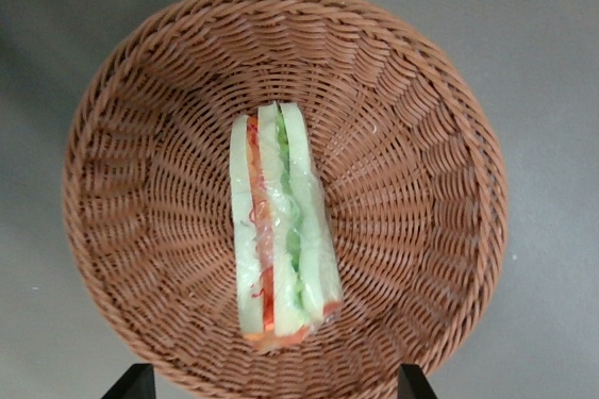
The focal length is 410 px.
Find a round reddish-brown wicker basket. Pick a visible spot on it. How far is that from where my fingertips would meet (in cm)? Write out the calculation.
Where the fingertips would meet: at (279, 369), depth ≈ 16.3 cm
Round reddish-brown wicker basket: at (435, 168), depth ≈ 27.8 cm
Forward = object depth − fingertip depth = 27.8 − 16.3 = 11.5 cm
Right of the fingertips ≈ 9.7 cm
Down from the fingertips ≈ -9.9 cm
Total distance = √(forward² + right² + down²) = √(11.5² + 9.7² + (-9.9)²) = 18.0 cm
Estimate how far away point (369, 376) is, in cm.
30.2
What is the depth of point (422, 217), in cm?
29.5
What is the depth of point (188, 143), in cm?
30.1
